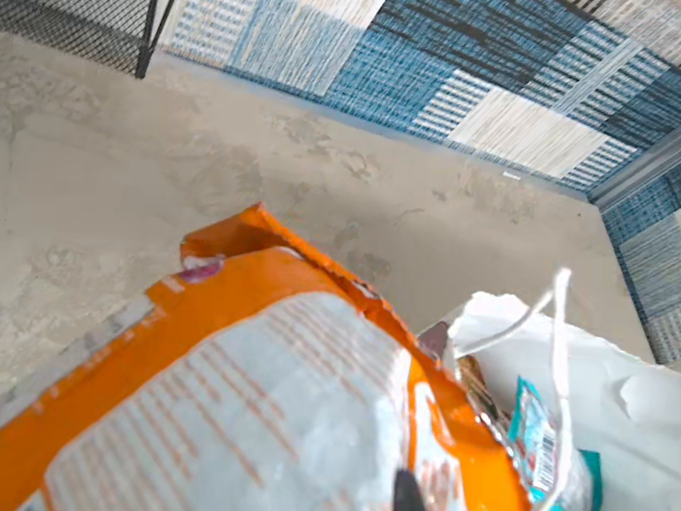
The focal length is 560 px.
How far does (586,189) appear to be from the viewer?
3.173 ft

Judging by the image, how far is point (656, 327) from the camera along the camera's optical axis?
2.878ft

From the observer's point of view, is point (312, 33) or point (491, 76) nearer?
point (312, 33)

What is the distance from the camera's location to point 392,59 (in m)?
0.68

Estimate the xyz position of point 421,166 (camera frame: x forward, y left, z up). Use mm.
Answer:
(749, -113, 119)

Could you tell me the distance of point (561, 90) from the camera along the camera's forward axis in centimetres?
75.1

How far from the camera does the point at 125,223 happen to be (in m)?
0.51

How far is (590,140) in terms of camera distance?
2.792 feet

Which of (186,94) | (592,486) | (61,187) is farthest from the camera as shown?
(186,94)

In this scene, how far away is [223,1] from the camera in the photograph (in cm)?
58.6

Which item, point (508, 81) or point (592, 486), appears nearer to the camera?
point (592, 486)

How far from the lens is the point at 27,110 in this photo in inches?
19.84

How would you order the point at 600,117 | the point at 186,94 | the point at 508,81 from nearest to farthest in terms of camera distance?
the point at 186,94, the point at 508,81, the point at 600,117

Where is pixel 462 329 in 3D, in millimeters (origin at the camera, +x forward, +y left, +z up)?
(304, -67, -36)

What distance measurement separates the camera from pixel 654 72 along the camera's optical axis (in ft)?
2.41

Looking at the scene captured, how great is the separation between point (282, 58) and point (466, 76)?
0.805 ft

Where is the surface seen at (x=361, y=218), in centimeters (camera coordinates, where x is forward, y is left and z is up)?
(64.8, -2.6, 4.4)

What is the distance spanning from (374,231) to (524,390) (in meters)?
0.32

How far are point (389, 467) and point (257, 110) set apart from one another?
1.960 feet

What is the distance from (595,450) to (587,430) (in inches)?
0.60

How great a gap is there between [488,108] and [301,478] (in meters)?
0.76

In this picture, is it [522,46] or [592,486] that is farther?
[522,46]

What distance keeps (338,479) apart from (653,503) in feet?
1.33
